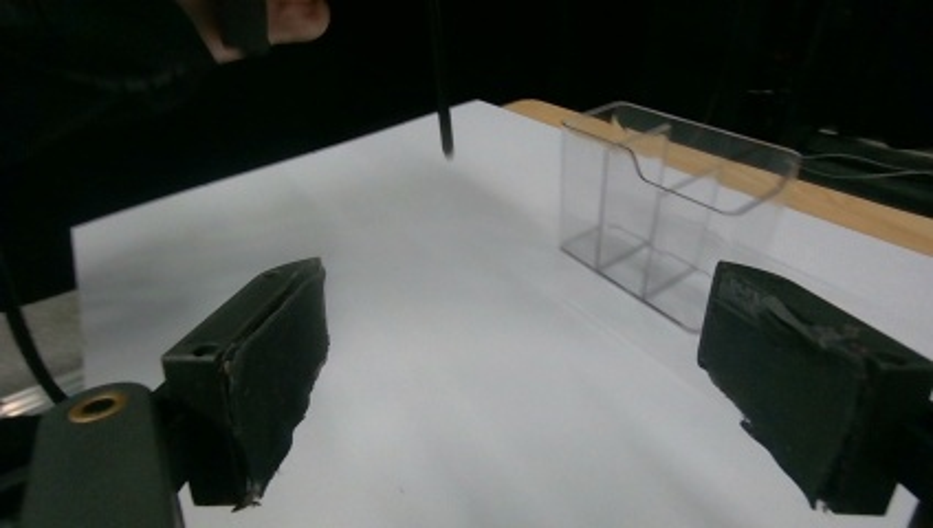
> Can you estimate how wide the organiser actually is?
A. 424 mm B. 235 mm C. 131 mm D. 763 mm
C.
